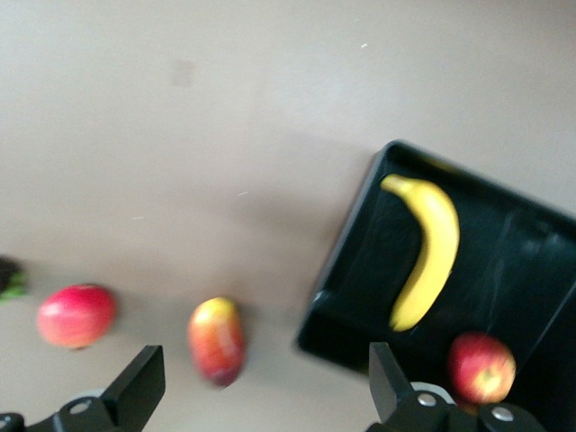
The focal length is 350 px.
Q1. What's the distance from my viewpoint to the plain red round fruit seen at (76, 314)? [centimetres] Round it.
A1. About 42 centimetres.

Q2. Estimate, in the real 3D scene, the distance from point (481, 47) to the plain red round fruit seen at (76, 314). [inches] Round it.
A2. About 22 inches.

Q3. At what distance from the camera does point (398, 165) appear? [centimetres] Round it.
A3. About 42 centimetres.

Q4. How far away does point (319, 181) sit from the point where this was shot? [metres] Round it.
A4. About 0.43 metres.

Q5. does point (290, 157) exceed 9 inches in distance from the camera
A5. Yes.

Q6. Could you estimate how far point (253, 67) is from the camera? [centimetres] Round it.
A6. About 41 centimetres.

